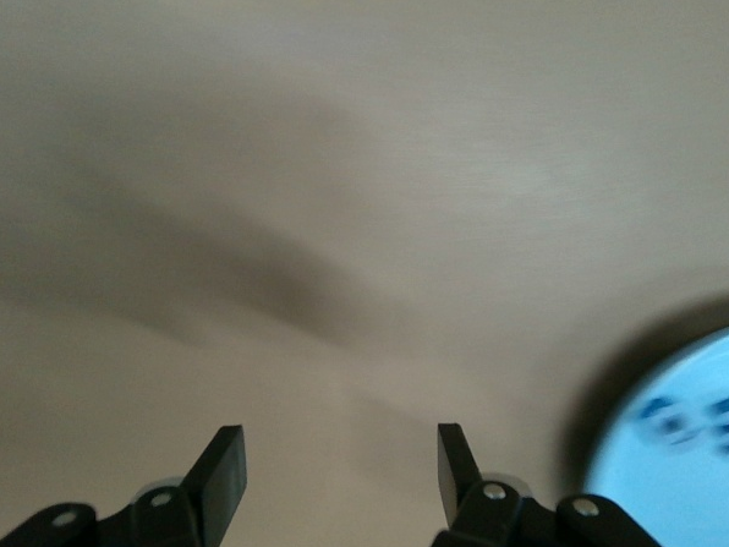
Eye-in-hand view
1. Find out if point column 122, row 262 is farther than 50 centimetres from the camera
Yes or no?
No
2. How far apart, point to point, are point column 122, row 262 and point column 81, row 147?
Approximately 5.4 centimetres.
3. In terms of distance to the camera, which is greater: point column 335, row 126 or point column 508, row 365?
Point column 508, row 365.
